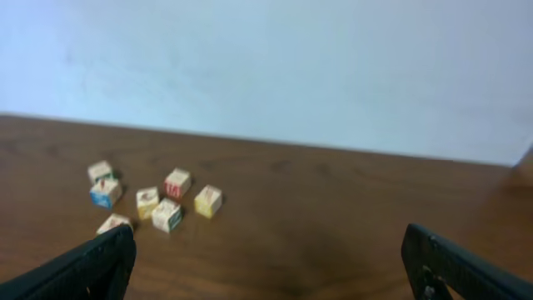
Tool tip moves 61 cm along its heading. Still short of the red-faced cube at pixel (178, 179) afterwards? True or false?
False.
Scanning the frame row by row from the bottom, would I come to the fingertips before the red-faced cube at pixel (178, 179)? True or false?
True.
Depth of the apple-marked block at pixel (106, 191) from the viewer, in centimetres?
41
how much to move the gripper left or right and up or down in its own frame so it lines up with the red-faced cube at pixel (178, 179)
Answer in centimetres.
14 to the left, 16 down
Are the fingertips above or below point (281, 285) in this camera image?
Above.
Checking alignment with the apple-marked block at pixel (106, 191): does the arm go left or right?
left
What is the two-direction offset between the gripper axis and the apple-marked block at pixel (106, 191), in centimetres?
24 to the left, 16 down
